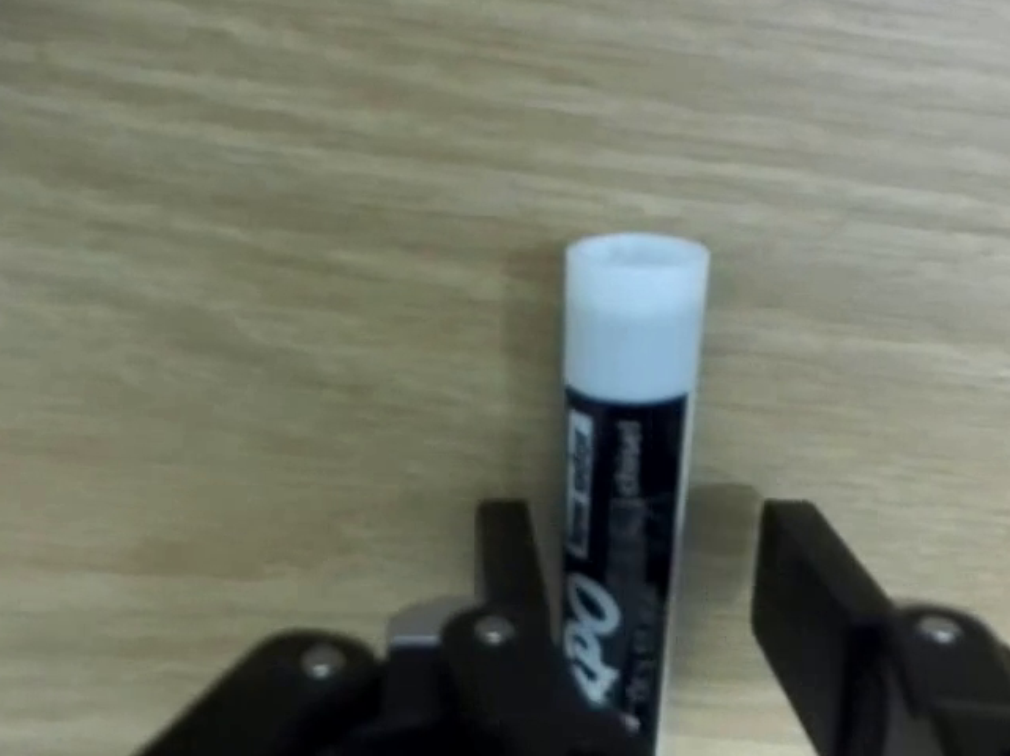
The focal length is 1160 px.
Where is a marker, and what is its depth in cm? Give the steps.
Location: (627, 495)
Opposite edges: (564, 481), (687, 491)
Span in the image = sqrt((687 - 564)^2 + (491 - 481)^2) = 123 px
Actual span: about 1.7 cm
Distance = focal length * actual span / span in the image = 1160 * 1.7 / 123 = 16.0 cm
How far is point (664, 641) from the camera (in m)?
0.17
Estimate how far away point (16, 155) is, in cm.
14.7
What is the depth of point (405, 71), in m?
0.15
